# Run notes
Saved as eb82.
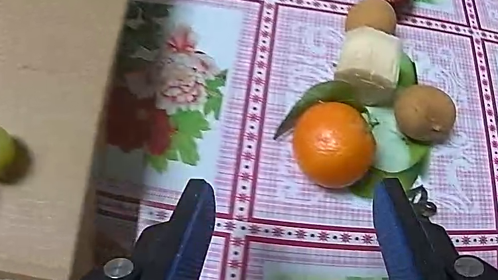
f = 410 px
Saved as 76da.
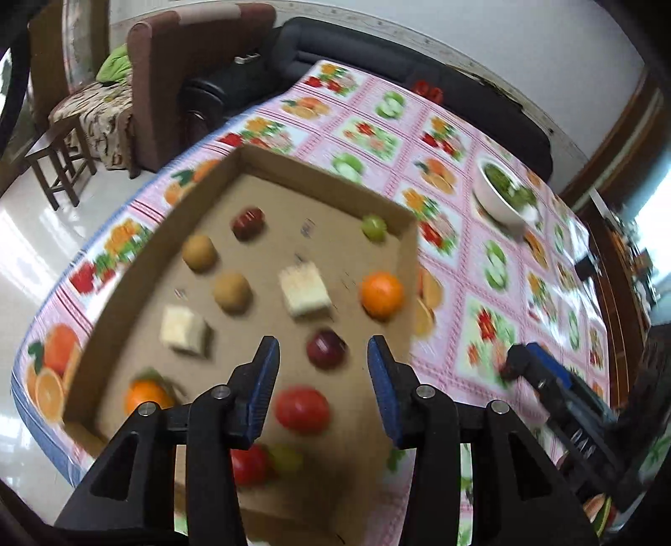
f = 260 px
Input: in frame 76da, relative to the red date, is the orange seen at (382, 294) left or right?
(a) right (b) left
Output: (a) right
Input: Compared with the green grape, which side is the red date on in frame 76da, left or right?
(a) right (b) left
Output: (b) left
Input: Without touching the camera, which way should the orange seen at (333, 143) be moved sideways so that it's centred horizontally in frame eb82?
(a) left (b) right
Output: (a) left
